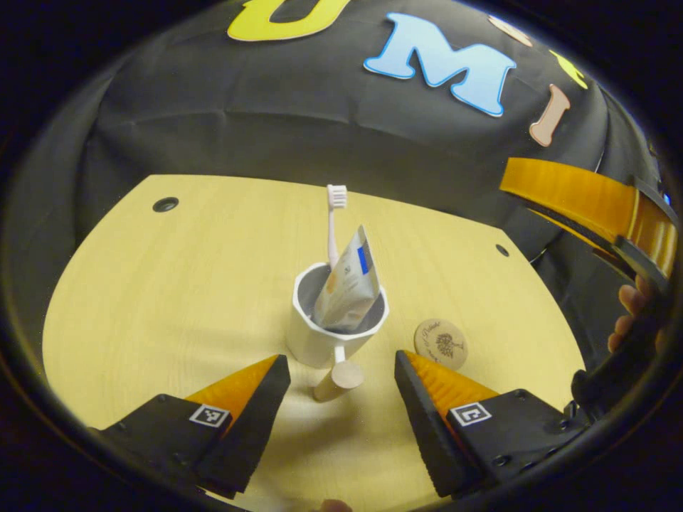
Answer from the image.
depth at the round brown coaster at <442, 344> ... 12 inches.
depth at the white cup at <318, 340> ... 6 inches.
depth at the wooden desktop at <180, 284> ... 10 inches.
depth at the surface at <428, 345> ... 11 inches.
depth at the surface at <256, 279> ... 12 inches.
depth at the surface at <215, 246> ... 13 inches.
